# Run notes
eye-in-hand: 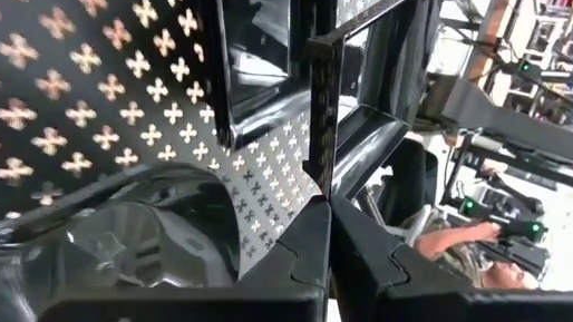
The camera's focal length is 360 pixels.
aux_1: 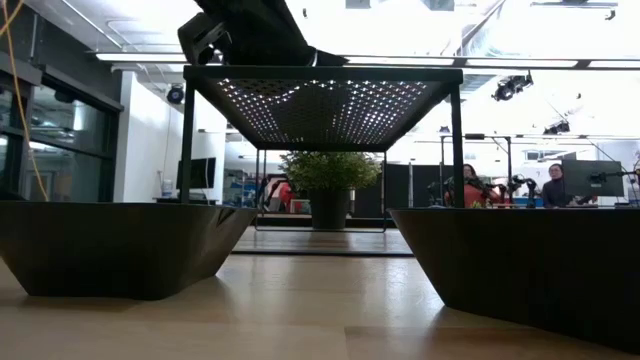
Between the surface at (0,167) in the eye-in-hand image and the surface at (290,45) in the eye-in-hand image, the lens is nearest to the surface at (0,167) in the eye-in-hand image.
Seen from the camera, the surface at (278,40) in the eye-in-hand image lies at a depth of 15 cm.
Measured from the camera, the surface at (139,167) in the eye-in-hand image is 13 cm away.
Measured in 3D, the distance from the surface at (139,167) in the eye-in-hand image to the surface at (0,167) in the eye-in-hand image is 4 cm.
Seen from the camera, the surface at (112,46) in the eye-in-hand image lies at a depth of 11 cm.
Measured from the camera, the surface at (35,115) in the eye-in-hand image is 10 cm away.
